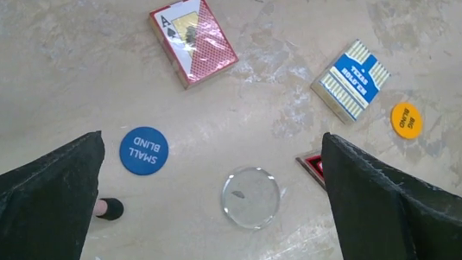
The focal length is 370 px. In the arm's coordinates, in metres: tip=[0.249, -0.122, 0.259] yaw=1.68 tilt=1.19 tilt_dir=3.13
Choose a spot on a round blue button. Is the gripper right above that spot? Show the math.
Round blue button: pixel (143, 149)
Spot straight below the gripper: (150, 179)
Gap right in the picture ~ -0.009 m
Gap up in the picture ~ 0.029 m
Picture right, in the arm's axes = (cos(yaw), sin(yaw)) = (cos(1.68), sin(1.68)) = (-0.109, 0.994)
Picture up, in the arm's axes = (-sin(yaw), cos(yaw)) = (-0.994, -0.109)
Move = gap right * picture right + gap up * picture up = -0.009 * (-0.109, 0.994) + 0.029 * (-0.994, -0.109) = (-0.028, -0.012) m
Goal = tip + move = (0.249, -0.122) + (-0.028, -0.012) = (0.221, -0.134) m
Length of the move = sqrt((-0.028)**2 + (-0.012)**2) = 0.030 m
Lined up (within 0.02 m)? 0.030 >= 0.02, so no
